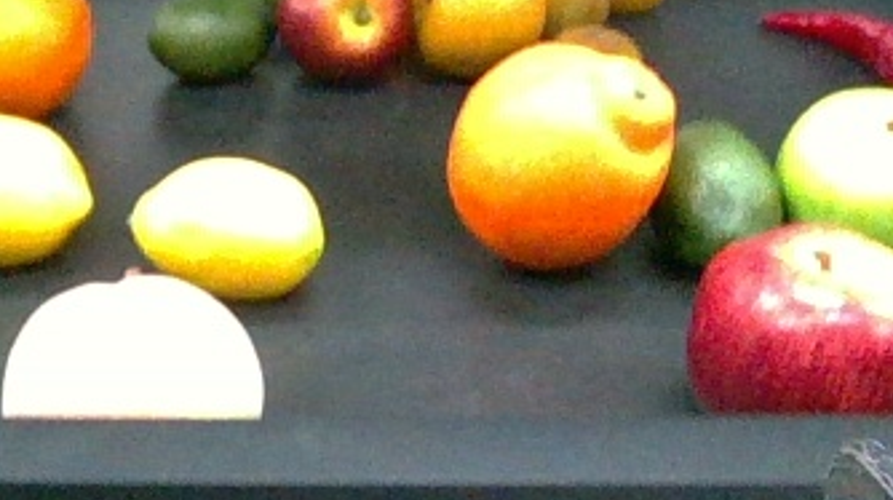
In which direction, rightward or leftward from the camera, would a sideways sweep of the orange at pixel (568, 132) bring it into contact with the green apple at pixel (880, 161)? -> rightward
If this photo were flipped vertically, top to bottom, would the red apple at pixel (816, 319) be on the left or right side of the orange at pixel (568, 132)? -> right
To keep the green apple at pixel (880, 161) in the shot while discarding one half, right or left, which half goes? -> left
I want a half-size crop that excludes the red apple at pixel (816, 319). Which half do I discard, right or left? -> right
